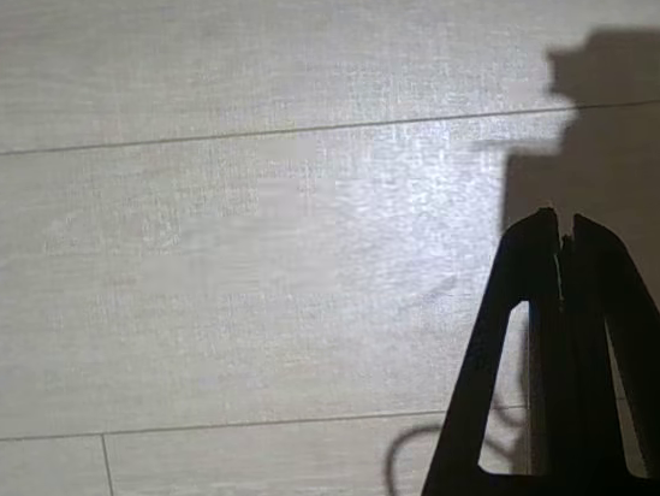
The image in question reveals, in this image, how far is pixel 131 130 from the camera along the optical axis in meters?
0.57

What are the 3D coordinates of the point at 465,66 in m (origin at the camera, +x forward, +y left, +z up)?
(0.511, -0.090, 0.119)

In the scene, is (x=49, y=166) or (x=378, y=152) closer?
(x=378, y=152)

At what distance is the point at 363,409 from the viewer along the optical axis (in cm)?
55.6

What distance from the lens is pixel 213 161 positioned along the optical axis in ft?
1.83

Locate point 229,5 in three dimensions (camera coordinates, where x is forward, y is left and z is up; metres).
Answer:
(0.541, 0.062, 0.158)

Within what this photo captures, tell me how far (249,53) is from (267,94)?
2.9 centimetres

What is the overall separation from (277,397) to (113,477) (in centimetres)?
13.8

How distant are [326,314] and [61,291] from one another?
7.36 inches

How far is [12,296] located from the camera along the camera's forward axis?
0.60 metres

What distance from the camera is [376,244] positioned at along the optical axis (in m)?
0.54

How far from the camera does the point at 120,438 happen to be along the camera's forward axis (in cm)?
60.1

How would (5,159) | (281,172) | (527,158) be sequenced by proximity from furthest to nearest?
(5,159) → (281,172) → (527,158)

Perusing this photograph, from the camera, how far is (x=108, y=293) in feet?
1.93

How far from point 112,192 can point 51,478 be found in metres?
0.22

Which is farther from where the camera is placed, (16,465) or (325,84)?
(16,465)

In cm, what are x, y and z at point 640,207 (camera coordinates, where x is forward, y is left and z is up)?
(49.7, -20.7, 2.8)

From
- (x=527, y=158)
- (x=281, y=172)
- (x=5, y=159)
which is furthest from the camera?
(x=5, y=159)

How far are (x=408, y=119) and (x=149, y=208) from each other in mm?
188

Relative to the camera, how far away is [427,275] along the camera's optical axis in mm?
534

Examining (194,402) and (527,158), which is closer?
(527,158)

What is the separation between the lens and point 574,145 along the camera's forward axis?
19.74 inches

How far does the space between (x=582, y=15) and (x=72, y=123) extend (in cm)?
34.8
